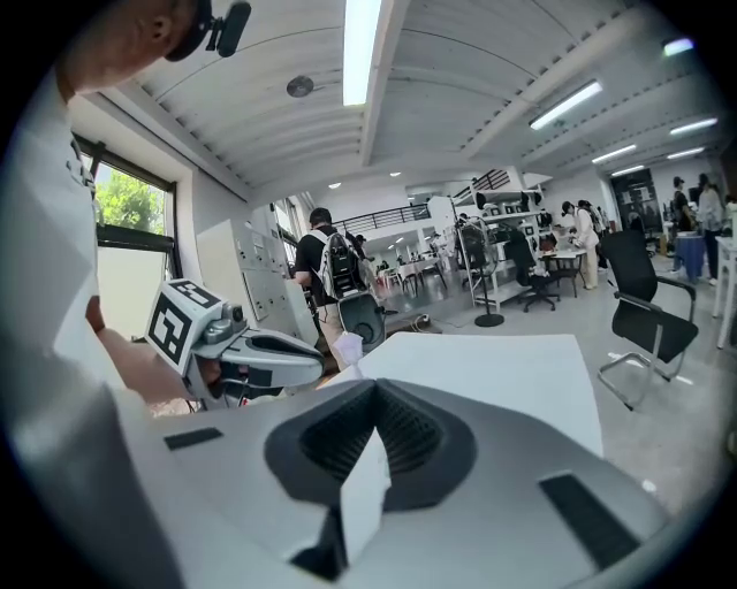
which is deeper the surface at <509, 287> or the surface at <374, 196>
surface at <374, 196>
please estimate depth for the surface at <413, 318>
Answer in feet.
8.9
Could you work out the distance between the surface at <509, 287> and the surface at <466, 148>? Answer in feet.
8.8
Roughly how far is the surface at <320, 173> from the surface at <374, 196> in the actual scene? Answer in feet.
9.3
